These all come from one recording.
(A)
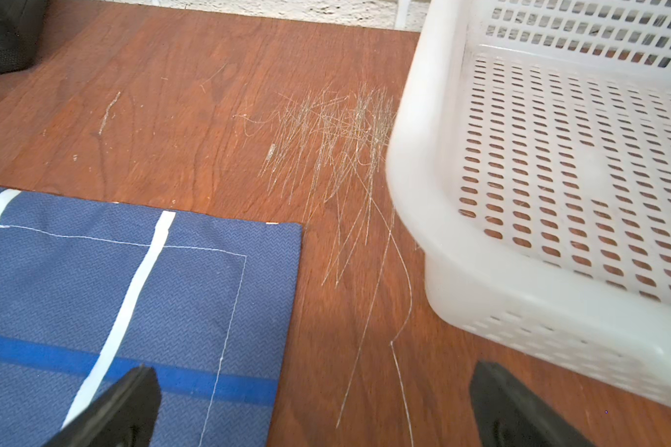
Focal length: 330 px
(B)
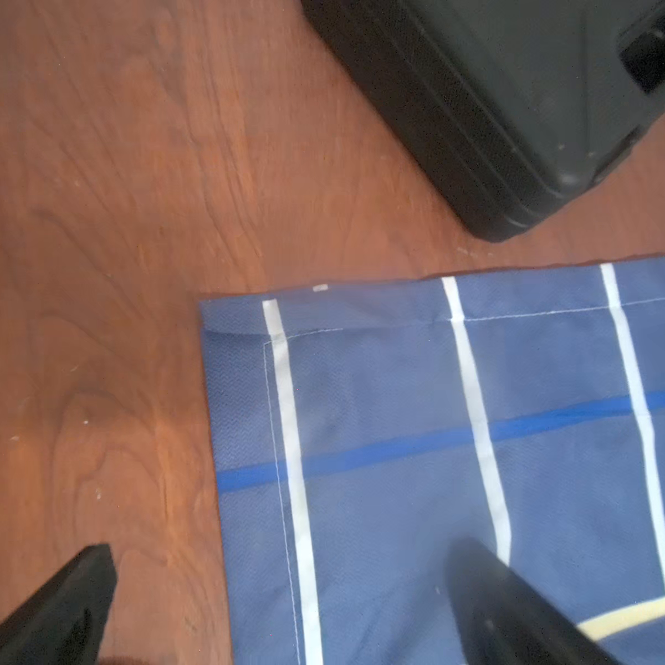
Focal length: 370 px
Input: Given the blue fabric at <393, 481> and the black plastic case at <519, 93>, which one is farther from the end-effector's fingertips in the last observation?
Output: The black plastic case.
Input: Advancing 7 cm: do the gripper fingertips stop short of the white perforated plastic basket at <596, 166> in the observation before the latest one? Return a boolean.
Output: True
